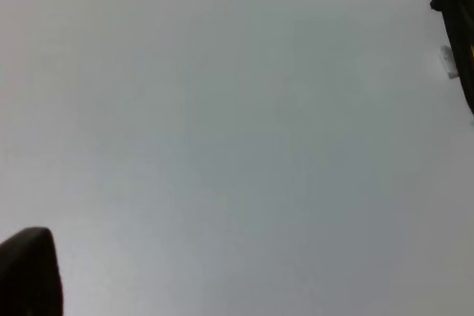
the small white tag at (449, 61) along-axis offset from the fingertips:
262mm
the small white tag at (449, 61) lateral position vs fingertips:
right by 114mm
